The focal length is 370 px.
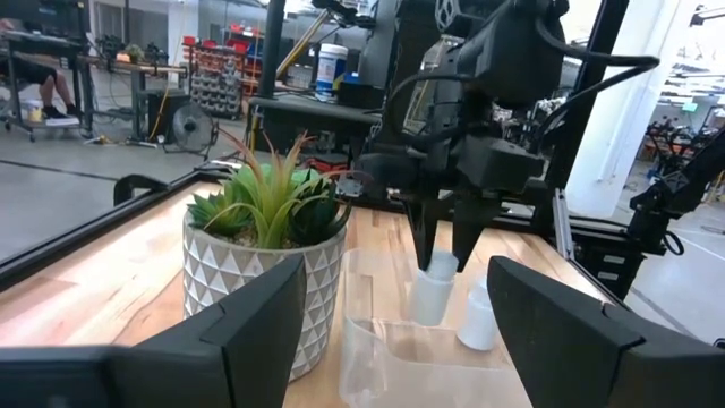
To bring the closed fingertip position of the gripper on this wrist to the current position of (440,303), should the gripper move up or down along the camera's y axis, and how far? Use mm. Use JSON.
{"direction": "down", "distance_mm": 78}

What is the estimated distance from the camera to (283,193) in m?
0.27

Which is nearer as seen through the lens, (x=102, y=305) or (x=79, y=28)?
(x=102, y=305)

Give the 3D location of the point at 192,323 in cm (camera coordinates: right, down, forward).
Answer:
(-3.1, 2.1, 6.5)

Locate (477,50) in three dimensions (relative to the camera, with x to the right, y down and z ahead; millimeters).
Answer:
(83, -116, 270)

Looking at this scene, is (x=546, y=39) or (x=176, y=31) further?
(x=176, y=31)

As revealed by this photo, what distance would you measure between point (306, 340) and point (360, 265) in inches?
7.95

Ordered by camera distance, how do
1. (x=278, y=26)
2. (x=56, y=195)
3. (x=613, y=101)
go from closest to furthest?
(x=278, y=26) < (x=56, y=195) < (x=613, y=101)

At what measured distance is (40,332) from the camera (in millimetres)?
320

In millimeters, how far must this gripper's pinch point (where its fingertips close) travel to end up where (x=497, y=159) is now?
201

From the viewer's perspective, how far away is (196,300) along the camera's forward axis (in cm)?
28.0

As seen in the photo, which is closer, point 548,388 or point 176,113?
point 548,388

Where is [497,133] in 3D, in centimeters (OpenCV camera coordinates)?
(11.8, -6.7, 32.7)

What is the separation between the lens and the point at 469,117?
322mm

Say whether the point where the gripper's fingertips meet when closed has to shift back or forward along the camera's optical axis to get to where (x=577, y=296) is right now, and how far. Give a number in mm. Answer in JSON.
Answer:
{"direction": "back", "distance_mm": 32}

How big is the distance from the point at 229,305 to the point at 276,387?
0.02 metres

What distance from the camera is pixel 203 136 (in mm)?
3804

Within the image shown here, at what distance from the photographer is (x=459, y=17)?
0.982 feet

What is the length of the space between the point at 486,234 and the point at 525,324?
720mm

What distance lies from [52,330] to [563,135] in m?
0.86

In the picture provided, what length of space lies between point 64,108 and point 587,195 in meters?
5.17

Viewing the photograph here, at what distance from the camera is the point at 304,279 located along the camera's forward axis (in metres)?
0.10

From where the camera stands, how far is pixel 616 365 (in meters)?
0.06

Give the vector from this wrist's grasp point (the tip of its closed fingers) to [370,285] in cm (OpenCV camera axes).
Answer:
(-0.3, 7.9, 35.7)

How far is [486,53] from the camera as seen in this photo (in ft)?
0.84

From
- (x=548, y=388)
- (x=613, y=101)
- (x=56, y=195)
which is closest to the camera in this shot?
(x=548, y=388)

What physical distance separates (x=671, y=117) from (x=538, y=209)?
3.97 meters
